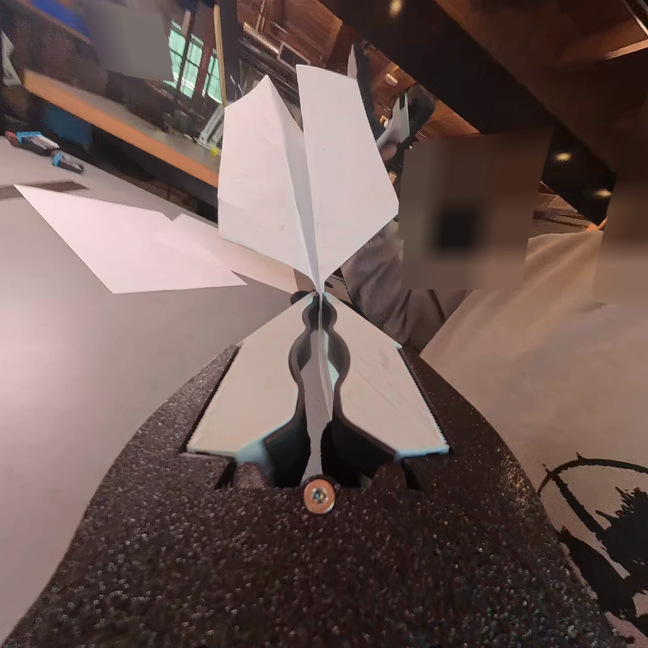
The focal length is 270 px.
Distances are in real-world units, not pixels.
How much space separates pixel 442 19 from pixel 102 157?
411.1 cm

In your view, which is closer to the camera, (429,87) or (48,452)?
(48,452)

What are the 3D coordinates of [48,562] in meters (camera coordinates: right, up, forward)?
(-0.139, -0.121, 0.138)

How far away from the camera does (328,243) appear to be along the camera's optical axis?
5.00 inches

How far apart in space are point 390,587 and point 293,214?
129 mm

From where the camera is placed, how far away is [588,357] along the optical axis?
236 mm

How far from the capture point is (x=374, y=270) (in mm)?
491

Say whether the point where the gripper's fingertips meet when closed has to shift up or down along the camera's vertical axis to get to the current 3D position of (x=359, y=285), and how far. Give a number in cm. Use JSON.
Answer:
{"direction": "up", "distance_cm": 5.9}

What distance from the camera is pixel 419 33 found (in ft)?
9.822

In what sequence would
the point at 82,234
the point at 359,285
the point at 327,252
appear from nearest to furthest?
1. the point at 327,252
2. the point at 82,234
3. the point at 359,285

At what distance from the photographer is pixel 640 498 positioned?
18.0 cm

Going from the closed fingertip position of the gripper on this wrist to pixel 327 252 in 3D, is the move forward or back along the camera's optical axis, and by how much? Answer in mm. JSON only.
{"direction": "back", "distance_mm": 26}

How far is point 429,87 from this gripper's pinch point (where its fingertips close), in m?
4.411

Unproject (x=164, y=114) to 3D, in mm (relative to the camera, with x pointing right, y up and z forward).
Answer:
(-552, 727, 942)

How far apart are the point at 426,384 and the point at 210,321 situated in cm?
33.4

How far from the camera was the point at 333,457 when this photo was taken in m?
0.267

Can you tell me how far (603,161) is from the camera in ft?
12.543

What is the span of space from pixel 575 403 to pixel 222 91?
1.171 m

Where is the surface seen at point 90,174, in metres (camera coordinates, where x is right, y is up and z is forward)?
(-0.491, 0.315, 0.573)

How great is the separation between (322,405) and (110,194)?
59.2 cm

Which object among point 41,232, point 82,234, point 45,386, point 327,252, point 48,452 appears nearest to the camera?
point 327,252

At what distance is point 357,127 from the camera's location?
13.3 centimetres

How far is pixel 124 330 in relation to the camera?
0.280 metres

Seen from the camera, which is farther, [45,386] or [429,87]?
[429,87]

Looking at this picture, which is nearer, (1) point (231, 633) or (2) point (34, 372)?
(1) point (231, 633)

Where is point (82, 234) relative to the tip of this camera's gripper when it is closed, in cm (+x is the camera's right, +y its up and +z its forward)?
(-34.0, 11.2, 23.0)

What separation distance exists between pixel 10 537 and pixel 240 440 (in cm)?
17.6
